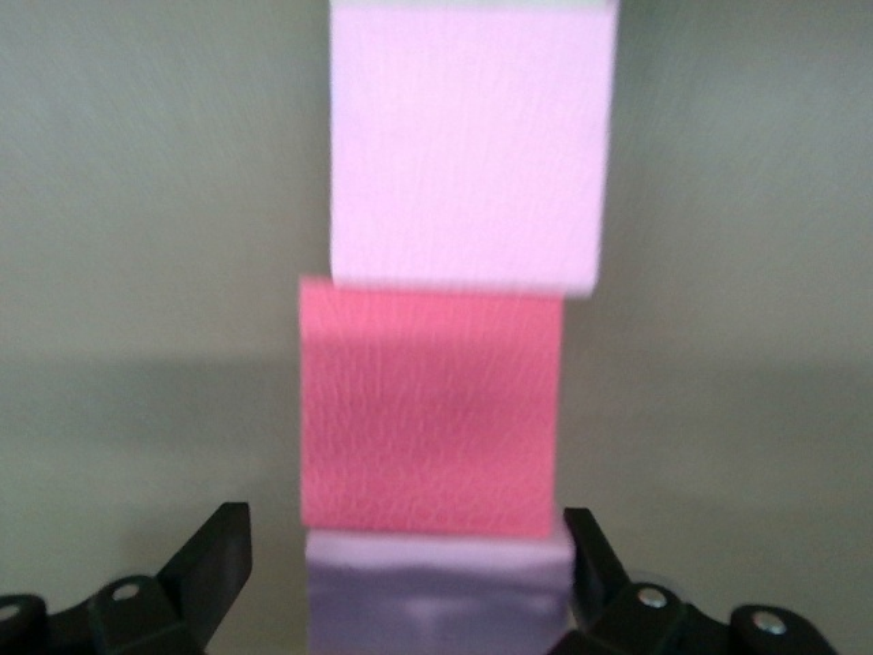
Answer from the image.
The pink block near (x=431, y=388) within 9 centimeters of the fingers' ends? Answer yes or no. Yes
